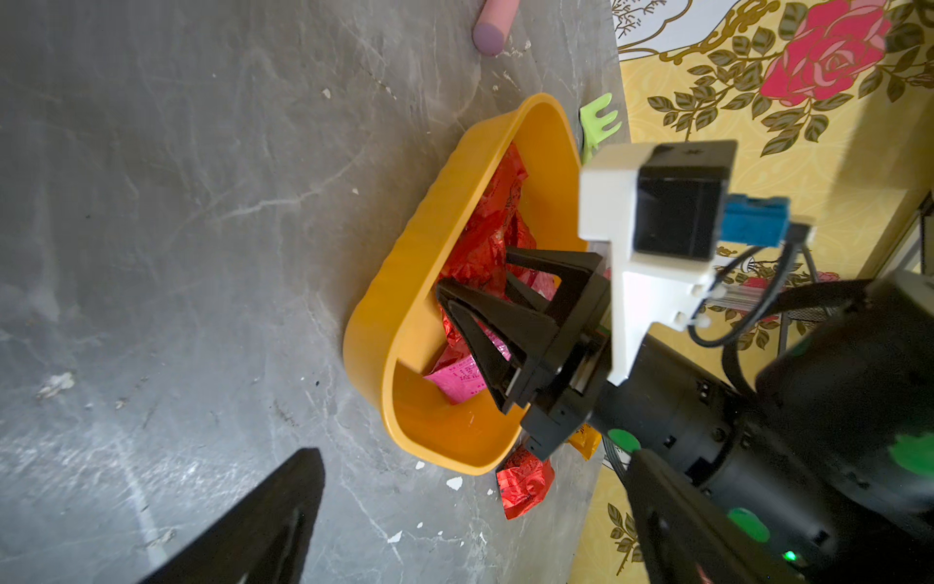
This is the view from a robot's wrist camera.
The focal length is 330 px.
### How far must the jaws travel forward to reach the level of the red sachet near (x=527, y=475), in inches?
about 7.4 inches

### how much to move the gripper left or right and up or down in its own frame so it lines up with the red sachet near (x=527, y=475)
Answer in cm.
6.9 centimetres right; 27.8 centimetres down

